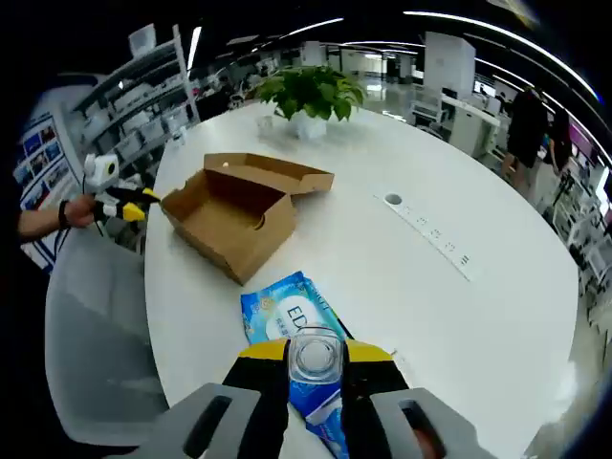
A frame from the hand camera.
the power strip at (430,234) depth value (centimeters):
37.4
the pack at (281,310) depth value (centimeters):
25.8
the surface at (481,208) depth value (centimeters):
42.2
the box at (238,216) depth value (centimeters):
43.5
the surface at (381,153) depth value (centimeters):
59.9
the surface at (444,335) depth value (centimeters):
25.0
